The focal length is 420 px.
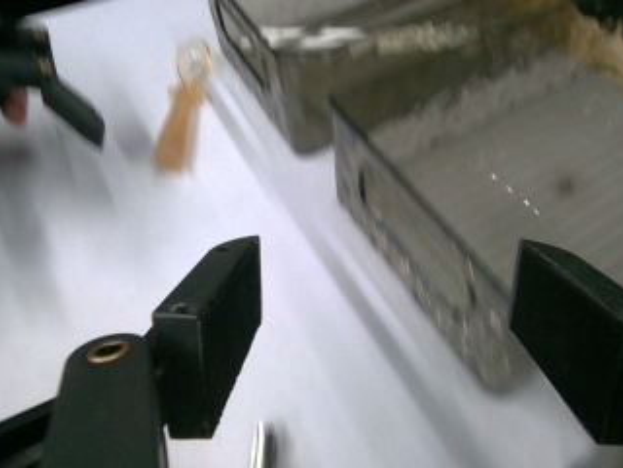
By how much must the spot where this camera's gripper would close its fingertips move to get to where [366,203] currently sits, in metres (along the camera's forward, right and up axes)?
(0.110, 0.012, 0.024)

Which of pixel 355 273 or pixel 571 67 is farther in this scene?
pixel 571 67

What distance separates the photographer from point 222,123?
0.31 meters

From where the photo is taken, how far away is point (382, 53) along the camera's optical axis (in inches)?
9.73

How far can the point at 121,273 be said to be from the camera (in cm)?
24.8

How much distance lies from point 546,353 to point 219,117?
28.3cm

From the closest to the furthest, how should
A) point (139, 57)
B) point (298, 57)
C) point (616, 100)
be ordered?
1. point (298, 57)
2. point (616, 100)
3. point (139, 57)

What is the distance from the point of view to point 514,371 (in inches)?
6.57

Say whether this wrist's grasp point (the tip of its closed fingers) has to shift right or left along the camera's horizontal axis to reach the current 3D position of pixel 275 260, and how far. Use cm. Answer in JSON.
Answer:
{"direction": "left", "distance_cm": 3.8}

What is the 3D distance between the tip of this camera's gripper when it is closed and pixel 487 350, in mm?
95

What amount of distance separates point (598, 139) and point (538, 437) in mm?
206

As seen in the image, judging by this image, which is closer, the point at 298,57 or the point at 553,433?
the point at 553,433

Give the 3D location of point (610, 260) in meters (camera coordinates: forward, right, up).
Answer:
(0.220, 0.165, -0.015)

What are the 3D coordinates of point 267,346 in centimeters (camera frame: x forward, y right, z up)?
(21.6, -2.2, -5.7)

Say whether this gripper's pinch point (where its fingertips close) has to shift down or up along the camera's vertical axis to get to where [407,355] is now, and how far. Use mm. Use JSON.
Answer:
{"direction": "down", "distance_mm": 52}

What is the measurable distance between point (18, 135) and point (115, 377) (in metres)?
0.33

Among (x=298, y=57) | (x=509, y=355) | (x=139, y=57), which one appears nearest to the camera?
(x=509, y=355)

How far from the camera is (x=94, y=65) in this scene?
365 millimetres

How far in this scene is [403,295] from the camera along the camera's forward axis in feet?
0.73

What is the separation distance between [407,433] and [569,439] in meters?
0.07

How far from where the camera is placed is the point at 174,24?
391 mm

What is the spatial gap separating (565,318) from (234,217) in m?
0.21

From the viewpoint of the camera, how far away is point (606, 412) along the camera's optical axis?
0.219 feet

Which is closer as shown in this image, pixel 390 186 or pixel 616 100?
pixel 390 186

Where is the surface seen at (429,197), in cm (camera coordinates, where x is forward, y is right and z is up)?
(25.9, 7.4, 2.2)

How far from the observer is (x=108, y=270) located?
0.823ft

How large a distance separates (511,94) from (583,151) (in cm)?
6.3
